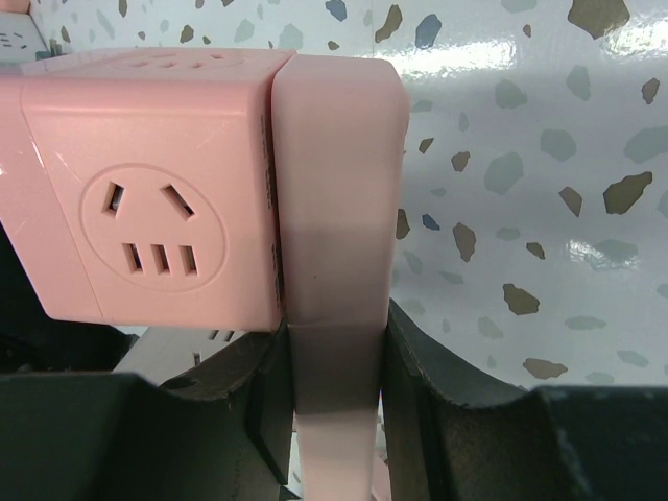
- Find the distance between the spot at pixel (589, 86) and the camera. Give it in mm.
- 162mm.
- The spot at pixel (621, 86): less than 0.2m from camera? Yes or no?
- Yes.
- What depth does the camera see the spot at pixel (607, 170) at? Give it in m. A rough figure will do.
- 0.17m.
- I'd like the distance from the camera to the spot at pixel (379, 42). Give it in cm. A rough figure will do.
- 21cm.
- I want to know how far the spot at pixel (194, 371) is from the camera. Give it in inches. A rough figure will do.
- 3in.
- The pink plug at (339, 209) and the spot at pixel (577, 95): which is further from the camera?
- The spot at pixel (577, 95).
